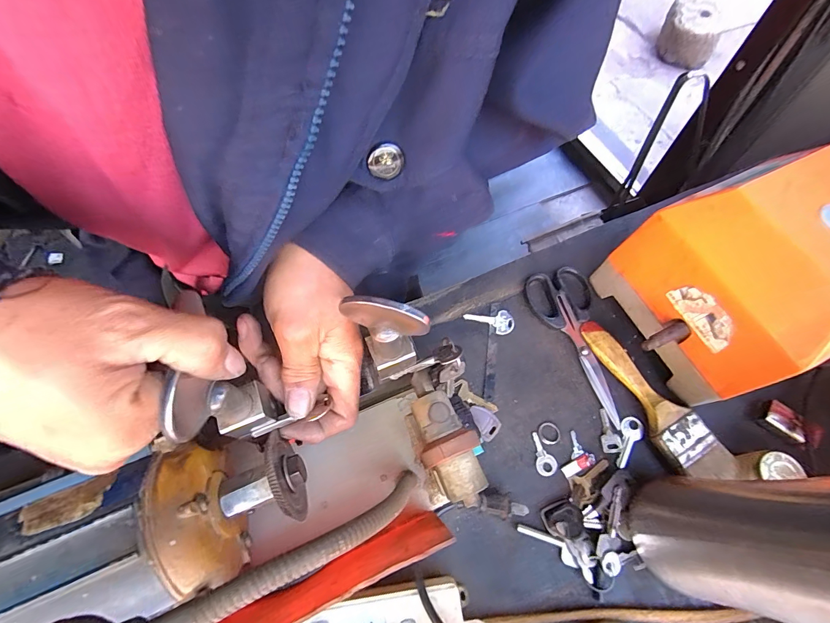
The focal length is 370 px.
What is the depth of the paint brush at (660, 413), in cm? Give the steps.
Edges: (582, 322), (727, 479)
Physical size across the line of sight: about 20.4 cm
Size in the image = sqrt((727 - 582)^2 + (479 - 322)^2) = 214 px
Distance from the camera = focal length * physical size / size in the image = 370 * 20.4 / 214 = 35.3 cm
